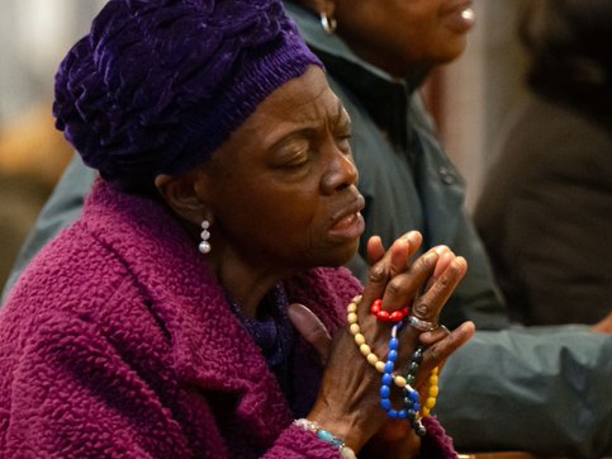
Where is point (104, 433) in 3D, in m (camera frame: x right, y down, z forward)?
(-0.18, 0.18, 3.55)

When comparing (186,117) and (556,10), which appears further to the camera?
(556,10)

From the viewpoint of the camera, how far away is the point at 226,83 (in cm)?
373

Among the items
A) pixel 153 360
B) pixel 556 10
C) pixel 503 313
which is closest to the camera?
pixel 153 360

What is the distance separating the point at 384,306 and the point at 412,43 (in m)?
1.36

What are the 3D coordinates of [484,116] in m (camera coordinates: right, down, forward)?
(0.68, -0.43, 14.91)

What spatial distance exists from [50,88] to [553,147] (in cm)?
1124

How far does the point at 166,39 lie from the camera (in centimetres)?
374

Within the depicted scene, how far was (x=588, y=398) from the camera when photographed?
4.77m

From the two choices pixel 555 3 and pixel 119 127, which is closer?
pixel 119 127

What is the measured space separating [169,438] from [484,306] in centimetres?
148

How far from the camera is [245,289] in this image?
3.94m

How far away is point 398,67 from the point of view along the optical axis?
5.16m

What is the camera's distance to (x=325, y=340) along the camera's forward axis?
3905 millimetres

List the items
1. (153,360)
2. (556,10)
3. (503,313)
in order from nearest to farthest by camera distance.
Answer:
(153,360) < (503,313) < (556,10)

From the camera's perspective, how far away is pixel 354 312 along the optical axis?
3802 millimetres

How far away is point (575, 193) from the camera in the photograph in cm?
578

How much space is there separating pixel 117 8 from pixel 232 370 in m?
0.37

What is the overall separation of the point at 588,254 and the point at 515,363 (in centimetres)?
99

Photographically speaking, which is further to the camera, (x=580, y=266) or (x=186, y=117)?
(x=580, y=266)

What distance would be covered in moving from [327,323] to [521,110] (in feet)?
6.88

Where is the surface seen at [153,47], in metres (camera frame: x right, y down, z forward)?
(-0.15, -0.17, 3.73)

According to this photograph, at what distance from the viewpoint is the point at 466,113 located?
15.0 metres
